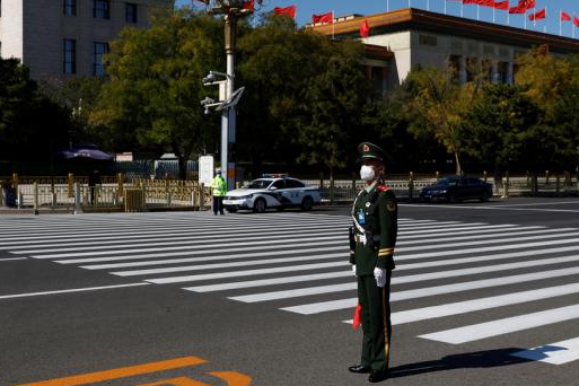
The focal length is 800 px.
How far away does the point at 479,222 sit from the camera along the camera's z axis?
80.2ft

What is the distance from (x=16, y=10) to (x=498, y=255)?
5818cm

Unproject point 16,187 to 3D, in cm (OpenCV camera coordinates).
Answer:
(-1030, -19, 2969)

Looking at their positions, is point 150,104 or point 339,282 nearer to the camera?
point 339,282

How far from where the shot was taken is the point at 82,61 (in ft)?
224

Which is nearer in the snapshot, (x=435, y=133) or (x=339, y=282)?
(x=339, y=282)

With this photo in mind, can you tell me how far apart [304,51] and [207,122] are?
8669 mm

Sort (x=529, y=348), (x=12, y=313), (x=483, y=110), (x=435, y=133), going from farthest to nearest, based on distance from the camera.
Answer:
(x=435, y=133), (x=483, y=110), (x=12, y=313), (x=529, y=348)

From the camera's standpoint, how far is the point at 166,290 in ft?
34.6

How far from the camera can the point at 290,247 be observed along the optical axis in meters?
16.4

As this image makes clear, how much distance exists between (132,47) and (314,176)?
26.7 m

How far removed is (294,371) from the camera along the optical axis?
6.51 m

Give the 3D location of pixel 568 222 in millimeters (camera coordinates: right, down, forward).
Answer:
(8392, 894, 24449)

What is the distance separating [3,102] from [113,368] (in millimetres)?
39105

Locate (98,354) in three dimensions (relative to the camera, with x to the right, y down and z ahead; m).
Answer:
(-1.68, 1.43, 7.00)

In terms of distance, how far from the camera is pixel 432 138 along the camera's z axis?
66524 mm

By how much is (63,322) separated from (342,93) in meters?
34.4

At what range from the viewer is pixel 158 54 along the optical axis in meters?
40.1

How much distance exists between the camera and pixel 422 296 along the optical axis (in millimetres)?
10351

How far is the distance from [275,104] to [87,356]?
116 feet

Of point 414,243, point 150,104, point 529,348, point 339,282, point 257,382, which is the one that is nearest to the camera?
point 257,382

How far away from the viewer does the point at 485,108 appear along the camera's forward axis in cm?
4814
